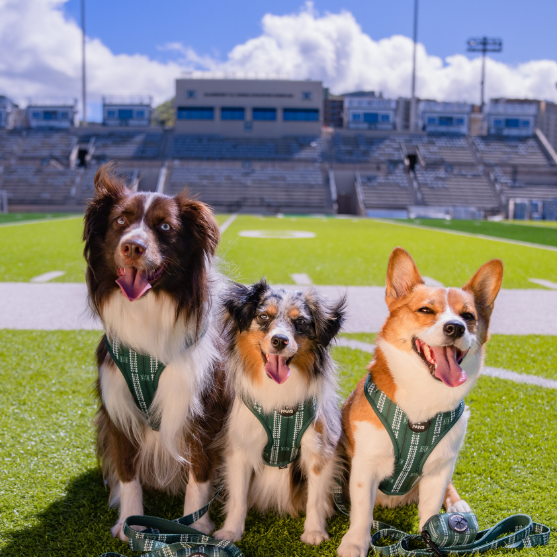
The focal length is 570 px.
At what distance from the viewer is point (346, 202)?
1812 inches

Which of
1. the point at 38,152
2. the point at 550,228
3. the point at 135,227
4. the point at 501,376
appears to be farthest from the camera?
the point at 38,152

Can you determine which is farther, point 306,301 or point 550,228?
point 550,228

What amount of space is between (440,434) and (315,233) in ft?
56.9

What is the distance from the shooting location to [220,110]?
176 ft

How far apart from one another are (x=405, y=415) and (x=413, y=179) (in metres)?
45.1

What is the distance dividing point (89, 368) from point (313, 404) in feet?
8.31

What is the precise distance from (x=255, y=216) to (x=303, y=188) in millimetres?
11627

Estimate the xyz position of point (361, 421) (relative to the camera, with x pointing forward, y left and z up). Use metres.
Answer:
(2.08, -0.31, -0.53)

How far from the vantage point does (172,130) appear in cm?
5298

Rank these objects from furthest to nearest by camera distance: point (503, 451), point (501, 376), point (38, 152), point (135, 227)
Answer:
point (38, 152) > point (501, 376) > point (503, 451) > point (135, 227)

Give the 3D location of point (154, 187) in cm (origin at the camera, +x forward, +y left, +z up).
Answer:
(4333, 942, 688)

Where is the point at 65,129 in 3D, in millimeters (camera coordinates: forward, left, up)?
(52672, 19607, 13716)

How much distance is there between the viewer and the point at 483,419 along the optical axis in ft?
10.9

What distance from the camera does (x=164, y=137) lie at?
5170cm

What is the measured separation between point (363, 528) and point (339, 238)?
15.0m

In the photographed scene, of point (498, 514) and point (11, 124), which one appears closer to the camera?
point (498, 514)

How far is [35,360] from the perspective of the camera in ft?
14.0

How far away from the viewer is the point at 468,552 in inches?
79.8

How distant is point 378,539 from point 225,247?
141 centimetres

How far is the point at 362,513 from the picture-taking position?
6.64 feet

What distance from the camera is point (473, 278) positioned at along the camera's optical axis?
2106mm

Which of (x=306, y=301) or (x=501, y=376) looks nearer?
(x=306, y=301)
